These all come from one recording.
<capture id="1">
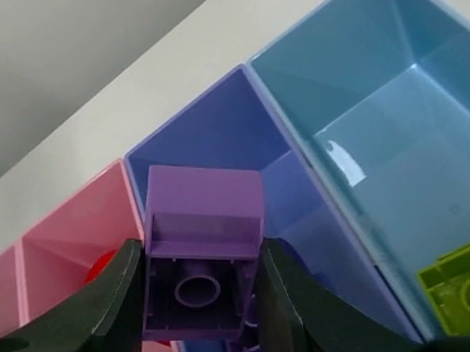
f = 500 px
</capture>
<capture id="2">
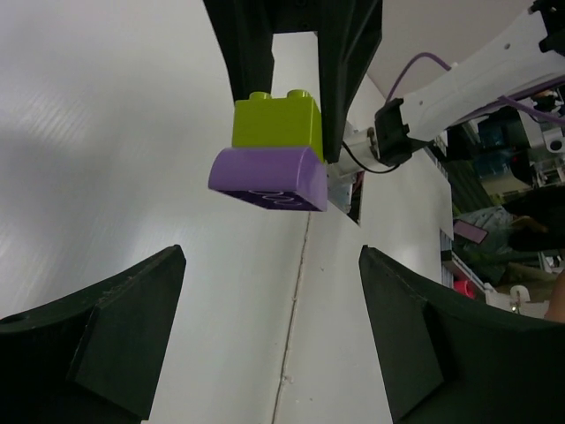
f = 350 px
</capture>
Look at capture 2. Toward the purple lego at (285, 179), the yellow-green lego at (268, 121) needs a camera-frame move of 0.3 inches to the right, 0.9 inches down and 0.8 inches back.
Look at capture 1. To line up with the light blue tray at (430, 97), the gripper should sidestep right.
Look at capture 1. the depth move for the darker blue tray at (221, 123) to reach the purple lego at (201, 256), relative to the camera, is closer
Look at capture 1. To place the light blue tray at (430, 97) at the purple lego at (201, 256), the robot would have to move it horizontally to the left in the image.
